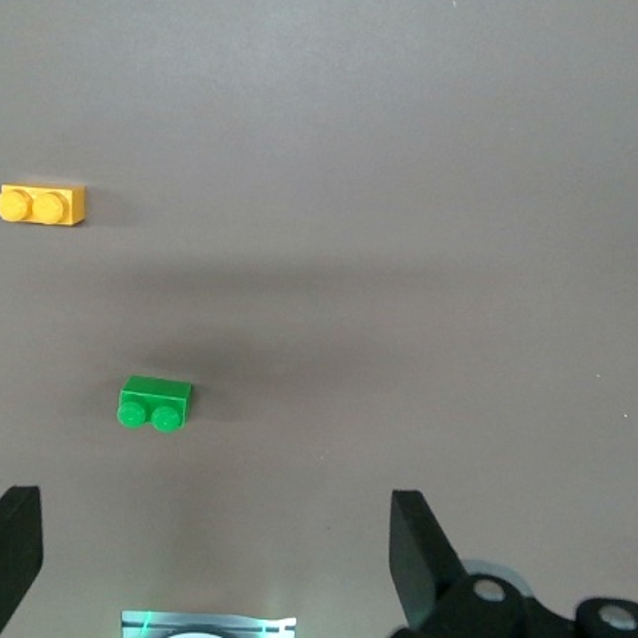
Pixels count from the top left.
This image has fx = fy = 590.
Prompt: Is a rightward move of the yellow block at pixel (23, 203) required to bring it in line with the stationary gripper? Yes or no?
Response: yes

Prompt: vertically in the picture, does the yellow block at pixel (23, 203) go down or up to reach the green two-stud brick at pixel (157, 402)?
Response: down

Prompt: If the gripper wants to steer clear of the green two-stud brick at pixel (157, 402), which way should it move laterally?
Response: right

